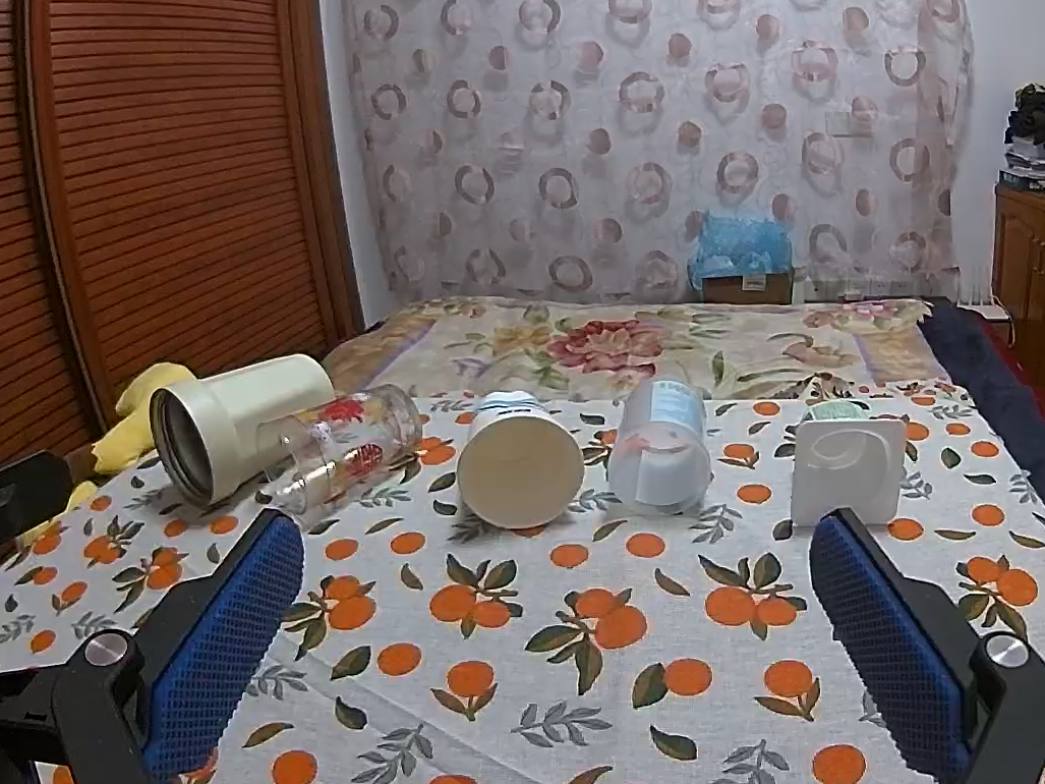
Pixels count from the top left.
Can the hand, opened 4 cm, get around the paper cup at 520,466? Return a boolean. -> false
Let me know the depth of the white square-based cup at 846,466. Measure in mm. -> 310 mm
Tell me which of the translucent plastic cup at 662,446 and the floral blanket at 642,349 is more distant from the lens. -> the floral blanket
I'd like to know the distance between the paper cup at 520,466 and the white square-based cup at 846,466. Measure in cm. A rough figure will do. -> 18 cm
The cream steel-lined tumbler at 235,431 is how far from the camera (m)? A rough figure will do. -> 0.39 m
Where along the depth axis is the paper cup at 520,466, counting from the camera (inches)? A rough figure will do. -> 14 in
